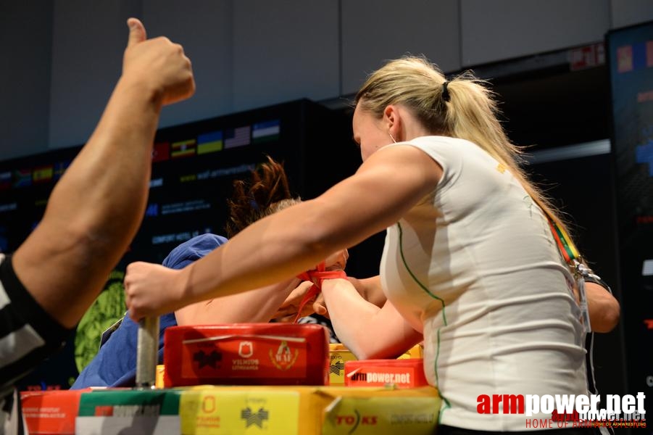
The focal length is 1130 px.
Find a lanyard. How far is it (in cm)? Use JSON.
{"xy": [573, 264], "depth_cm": 182.9}
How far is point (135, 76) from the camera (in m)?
1.522
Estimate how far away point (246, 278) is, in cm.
154.1
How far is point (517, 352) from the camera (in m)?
1.616
